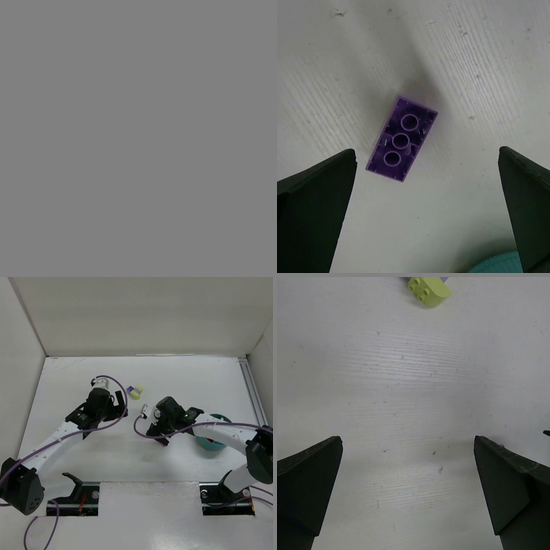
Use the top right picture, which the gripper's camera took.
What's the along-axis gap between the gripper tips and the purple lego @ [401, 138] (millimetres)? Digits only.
32
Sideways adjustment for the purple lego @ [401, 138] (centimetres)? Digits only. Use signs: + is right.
-2.0
